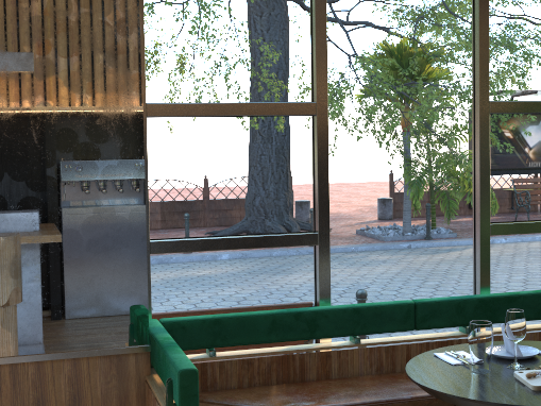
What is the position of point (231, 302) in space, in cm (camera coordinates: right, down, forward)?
(-21, 53, 503)

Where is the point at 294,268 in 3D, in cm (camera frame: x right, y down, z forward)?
(13, 35, 511)

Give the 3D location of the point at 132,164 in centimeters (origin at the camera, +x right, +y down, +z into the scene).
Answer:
(-64, -18, 441)

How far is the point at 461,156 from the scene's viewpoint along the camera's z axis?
533 centimetres

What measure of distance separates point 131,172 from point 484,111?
208 centimetres

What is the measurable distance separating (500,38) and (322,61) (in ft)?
3.62

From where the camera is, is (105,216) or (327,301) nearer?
(105,216)

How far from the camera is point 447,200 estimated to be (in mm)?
5323

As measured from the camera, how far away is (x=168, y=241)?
4.86 metres

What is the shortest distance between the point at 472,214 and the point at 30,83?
2.56 m

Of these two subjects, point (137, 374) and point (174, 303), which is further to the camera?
point (174, 303)

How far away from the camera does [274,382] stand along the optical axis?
16.1ft

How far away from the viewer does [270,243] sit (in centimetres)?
501

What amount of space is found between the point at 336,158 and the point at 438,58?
822mm

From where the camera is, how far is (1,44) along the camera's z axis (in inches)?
167

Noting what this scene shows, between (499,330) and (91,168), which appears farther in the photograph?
(499,330)

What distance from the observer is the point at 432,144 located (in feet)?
17.3

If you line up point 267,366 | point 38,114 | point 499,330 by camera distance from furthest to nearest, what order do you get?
1. point 499,330
2. point 267,366
3. point 38,114

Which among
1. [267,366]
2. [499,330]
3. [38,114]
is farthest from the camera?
[499,330]

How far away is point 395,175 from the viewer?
523cm

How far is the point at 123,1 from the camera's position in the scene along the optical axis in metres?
4.35

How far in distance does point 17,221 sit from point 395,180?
6.78 feet

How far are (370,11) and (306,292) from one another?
1.58 metres
